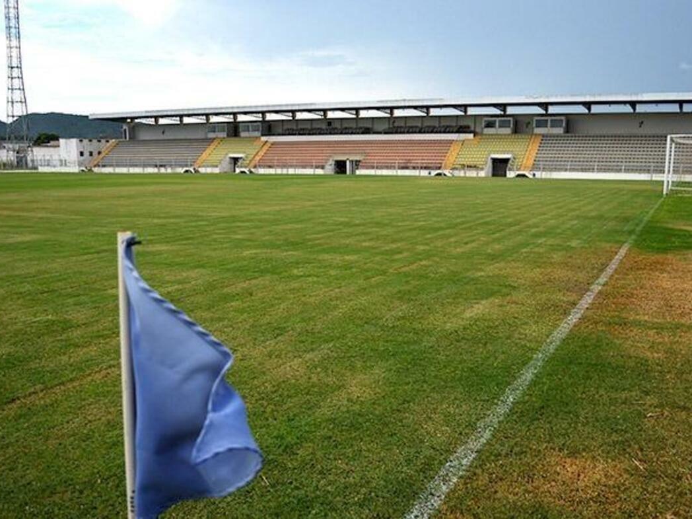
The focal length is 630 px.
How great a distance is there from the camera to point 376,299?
23.5 feet

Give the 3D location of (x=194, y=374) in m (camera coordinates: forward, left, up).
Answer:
(1.93, 0.46, -0.35)

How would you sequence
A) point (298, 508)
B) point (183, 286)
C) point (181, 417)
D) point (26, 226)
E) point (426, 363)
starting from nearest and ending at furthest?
point (181, 417), point (298, 508), point (426, 363), point (183, 286), point (26, 226)

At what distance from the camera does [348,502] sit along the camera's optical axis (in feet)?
9.97

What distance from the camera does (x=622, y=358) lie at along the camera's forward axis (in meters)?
5.19

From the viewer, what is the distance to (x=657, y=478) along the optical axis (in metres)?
3.26

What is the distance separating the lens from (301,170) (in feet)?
203

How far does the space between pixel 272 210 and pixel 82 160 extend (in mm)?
66894

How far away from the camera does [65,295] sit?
24.4 ft

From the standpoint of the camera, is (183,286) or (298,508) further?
(183,286)

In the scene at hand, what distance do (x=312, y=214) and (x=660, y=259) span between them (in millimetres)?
9685

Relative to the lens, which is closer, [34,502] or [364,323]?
[34,502]

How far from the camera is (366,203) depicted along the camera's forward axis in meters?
22.0

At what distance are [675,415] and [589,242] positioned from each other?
8592mm

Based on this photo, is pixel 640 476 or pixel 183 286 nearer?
pixel 640 476

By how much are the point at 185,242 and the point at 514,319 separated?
7255 millimetres

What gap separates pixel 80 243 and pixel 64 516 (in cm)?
964

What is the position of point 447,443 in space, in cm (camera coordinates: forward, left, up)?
(364, -59, -108)

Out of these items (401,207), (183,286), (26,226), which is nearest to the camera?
(183,286)

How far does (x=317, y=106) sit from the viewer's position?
6383 cm

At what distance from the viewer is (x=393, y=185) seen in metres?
35.2

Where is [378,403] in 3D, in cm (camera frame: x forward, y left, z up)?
(424, -22, -97)

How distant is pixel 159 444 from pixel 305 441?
1.80 m
